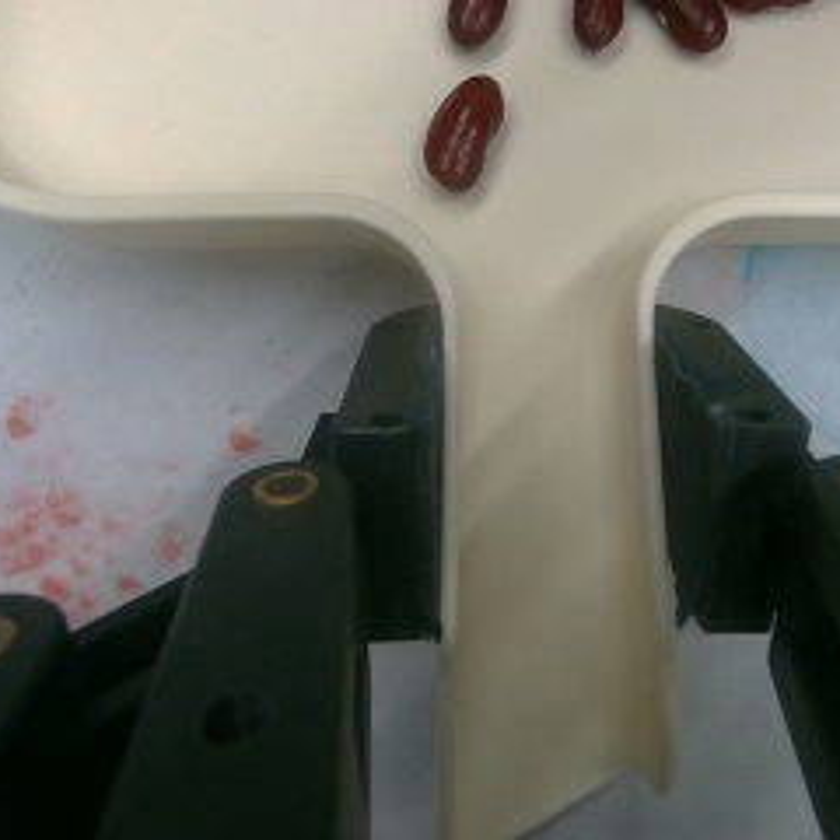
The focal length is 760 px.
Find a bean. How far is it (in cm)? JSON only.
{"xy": [470, 113], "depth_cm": 10.0}
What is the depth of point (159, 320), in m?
0.111
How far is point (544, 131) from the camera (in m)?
0.105
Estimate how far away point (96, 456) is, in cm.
11.0
